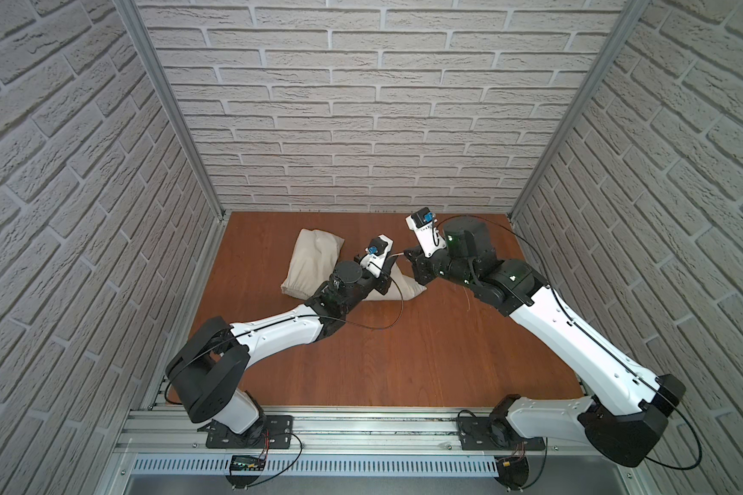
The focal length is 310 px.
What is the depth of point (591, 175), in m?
0.872
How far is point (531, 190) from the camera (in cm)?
114.0
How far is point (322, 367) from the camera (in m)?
0.854
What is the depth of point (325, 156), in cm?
107.2
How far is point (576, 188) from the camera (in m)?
0.931
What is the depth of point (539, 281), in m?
0.478
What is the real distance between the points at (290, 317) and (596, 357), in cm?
46.7
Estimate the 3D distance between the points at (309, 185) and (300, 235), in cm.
22.6
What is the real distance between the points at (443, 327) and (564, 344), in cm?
51.1
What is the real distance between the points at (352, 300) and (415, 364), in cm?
34.0
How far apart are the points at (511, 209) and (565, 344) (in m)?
0.923
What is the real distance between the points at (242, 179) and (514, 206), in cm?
105.9
